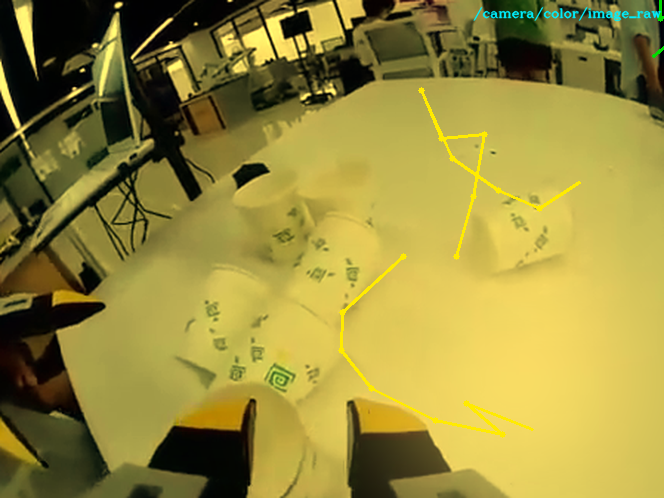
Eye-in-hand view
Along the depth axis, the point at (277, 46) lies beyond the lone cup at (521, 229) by 4.55 m.
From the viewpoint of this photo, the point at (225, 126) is 4.37 m away.
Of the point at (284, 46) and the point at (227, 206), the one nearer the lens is the point at (227, 206).
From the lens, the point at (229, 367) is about 0.18 m away.
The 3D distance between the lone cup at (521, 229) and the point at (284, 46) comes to 5.85 m.
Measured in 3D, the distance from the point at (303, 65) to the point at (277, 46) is 1.18 m.
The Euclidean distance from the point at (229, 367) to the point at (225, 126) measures 4.89 m.
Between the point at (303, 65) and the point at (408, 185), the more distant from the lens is the point at (303, 65).
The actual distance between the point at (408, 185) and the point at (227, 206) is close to 0.30 m.
